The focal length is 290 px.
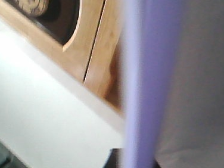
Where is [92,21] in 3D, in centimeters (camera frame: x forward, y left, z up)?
(79.2, 5.0, 16.4)

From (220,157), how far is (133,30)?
0.359 m

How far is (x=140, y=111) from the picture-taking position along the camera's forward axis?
19.4 cm

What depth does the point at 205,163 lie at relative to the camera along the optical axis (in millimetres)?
554

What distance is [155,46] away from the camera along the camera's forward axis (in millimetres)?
206

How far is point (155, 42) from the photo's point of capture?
20.5 cm

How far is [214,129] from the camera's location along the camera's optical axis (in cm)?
50.2

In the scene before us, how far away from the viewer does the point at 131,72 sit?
314 mm

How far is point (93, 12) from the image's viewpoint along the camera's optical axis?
776 mm

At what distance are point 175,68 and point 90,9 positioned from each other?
0.394 meters

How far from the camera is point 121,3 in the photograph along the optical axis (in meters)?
0.715

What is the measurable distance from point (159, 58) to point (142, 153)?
4.90 inches

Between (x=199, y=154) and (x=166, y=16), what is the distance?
404mm

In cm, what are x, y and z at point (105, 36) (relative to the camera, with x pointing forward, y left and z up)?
(79.7, 1.7, 12.6)

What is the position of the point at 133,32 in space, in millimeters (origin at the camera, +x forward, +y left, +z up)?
(265, -19, 46)

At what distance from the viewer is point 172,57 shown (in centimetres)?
43.2

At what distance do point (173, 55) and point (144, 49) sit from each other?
0.790 feet
